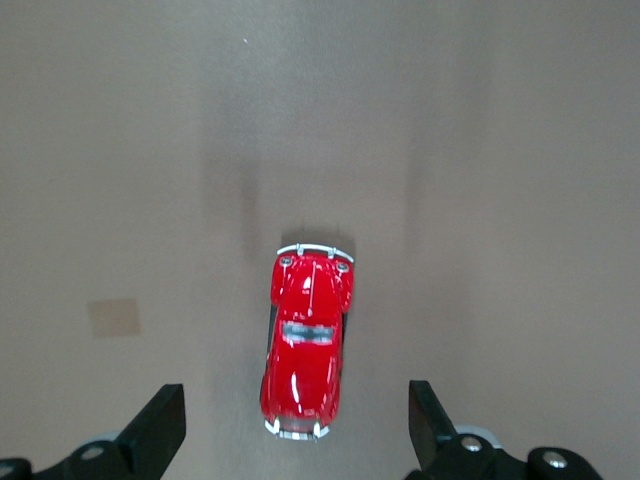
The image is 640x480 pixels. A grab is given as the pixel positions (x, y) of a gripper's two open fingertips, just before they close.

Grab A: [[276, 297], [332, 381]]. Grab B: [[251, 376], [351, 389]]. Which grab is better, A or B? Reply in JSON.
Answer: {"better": "B", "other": "too_narrow"}

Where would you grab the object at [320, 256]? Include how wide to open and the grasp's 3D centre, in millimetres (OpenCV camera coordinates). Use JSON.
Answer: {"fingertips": [[252, 335], [357, 345]], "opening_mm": 61, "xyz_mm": [-10, 56, 226]}

